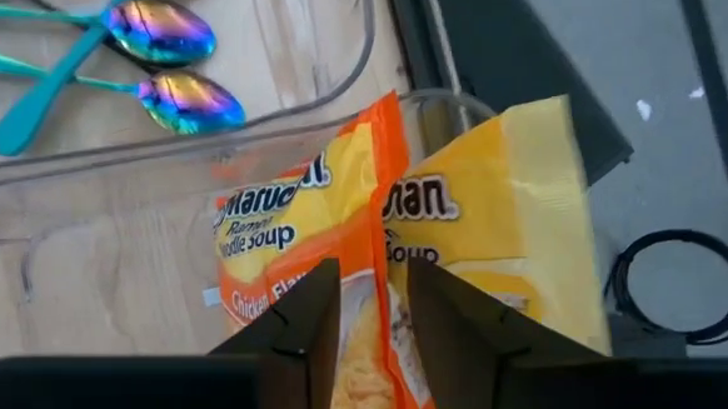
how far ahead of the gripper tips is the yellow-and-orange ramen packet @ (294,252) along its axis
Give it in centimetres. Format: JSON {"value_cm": 3.7}
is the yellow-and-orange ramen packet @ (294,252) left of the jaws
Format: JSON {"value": true}
